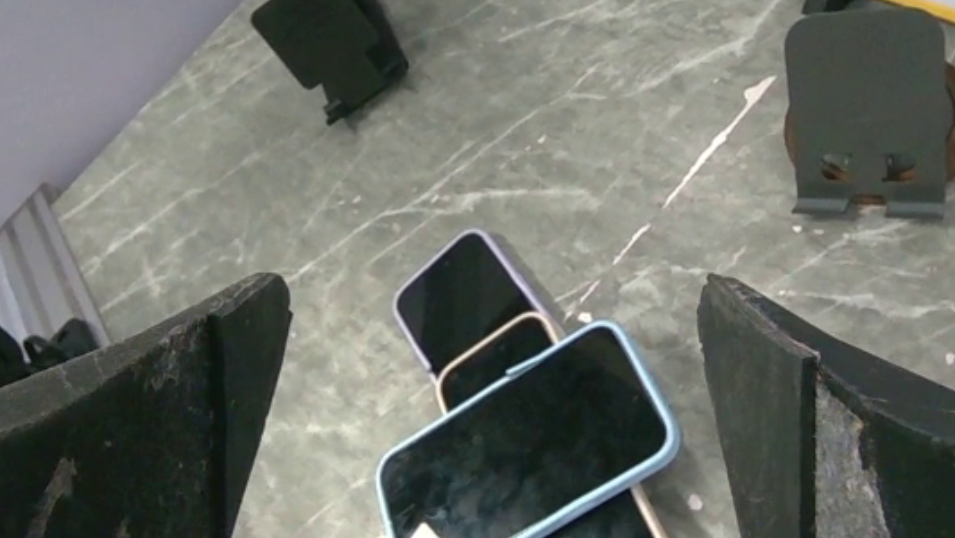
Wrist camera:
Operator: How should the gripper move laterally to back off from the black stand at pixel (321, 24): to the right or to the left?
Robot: Right
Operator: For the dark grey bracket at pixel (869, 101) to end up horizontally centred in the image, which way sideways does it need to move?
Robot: Left
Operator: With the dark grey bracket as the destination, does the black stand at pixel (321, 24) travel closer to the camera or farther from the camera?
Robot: Closer
